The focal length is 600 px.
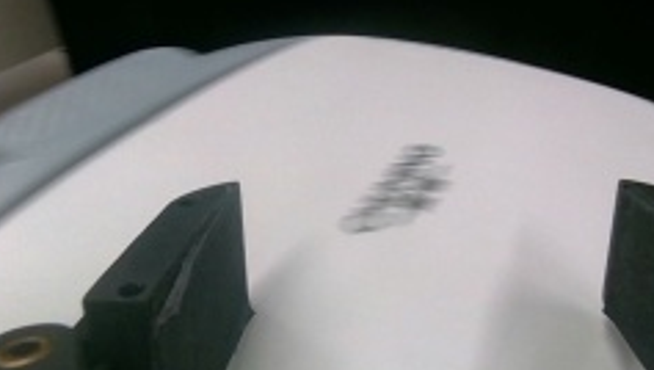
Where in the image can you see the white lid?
(434, 103)

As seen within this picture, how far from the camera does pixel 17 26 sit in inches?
62.78

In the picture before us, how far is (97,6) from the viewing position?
140.7 centimetres

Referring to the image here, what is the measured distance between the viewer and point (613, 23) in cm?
82.9

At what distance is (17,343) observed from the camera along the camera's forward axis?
67 millimetres

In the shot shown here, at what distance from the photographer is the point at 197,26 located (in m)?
1.438

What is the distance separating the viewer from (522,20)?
35.89 inches

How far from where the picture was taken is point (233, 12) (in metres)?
1.329

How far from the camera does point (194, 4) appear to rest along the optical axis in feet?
4.584

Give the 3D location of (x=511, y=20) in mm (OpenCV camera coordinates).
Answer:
(293, -260, 924)
